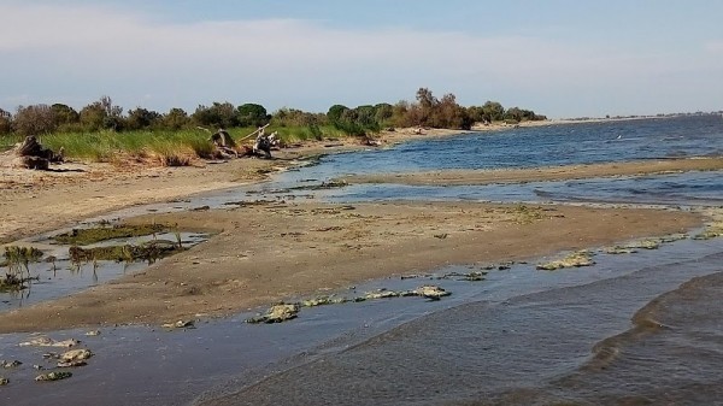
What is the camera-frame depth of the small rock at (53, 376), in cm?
577.3
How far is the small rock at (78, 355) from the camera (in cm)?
630.5
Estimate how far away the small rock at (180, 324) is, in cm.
728.5
